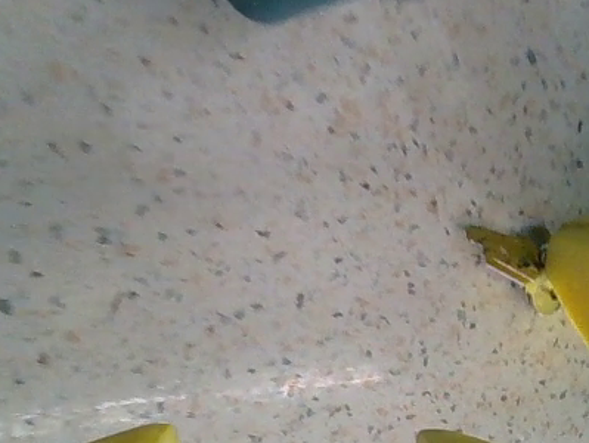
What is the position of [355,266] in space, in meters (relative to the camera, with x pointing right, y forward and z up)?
(0.017, 0.161, -0.013)

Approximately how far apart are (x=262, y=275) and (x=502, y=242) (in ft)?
0.253

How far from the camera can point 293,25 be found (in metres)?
0.142

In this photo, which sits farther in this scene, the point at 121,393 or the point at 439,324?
the point at 439,324

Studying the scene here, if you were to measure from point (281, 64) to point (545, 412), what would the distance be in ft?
0.500

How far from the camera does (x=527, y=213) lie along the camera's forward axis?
0.180m

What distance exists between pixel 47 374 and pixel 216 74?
82mm

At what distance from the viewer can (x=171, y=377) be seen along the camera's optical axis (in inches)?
5.80

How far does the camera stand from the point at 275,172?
14.7 centimetres

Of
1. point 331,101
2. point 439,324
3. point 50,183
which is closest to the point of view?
point 50,183

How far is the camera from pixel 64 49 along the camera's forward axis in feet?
0.408

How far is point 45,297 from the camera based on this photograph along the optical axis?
132mm

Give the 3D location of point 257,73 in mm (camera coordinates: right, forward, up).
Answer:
(-9, 141, 36)

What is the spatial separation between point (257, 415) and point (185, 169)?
7.2cm

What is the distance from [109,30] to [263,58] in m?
0.036

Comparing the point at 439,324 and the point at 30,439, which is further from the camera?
the point at 439,324

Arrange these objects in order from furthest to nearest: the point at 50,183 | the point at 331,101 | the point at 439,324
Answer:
1. the point at 439,324
2. the point at 331,101
3. the point at 50,183

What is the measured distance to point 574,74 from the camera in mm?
176

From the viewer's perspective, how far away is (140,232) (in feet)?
0.451

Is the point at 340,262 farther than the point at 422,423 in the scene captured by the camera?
No

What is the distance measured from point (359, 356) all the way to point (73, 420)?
0.262 ft

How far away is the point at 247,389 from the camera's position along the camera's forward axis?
15.6 cm

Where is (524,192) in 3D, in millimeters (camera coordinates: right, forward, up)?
(71, 178, 9)
